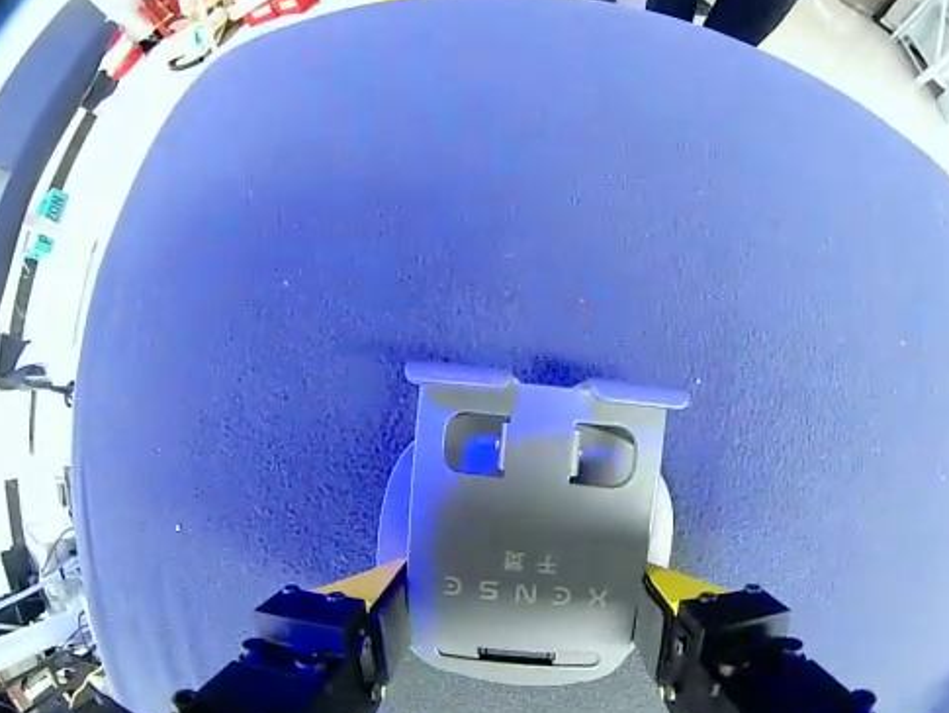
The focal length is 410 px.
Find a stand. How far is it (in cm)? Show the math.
Pixel: (525, 523)
Opposite edges: (409, 516), (649, 542)
Apparent span = √((649 − 409)² + (542 − 516)²) = 241 px
Actual span ≈ 5.6 cm
Distance from the camera = focal length × actual span ÷ apparent span = 410 × 5.6 ÷ 241 = 9.5 cm
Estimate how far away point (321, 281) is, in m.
0.113
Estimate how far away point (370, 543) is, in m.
0.112
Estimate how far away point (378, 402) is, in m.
0.112
